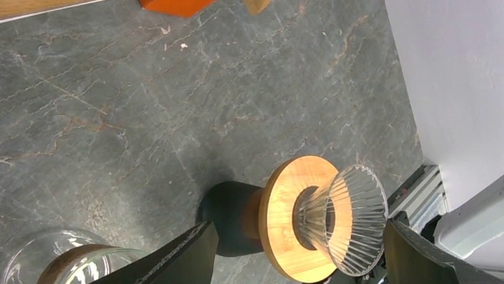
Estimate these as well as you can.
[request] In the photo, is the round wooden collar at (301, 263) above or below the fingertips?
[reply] below
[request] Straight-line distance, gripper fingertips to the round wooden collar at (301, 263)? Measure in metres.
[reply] roughly 0.202 m
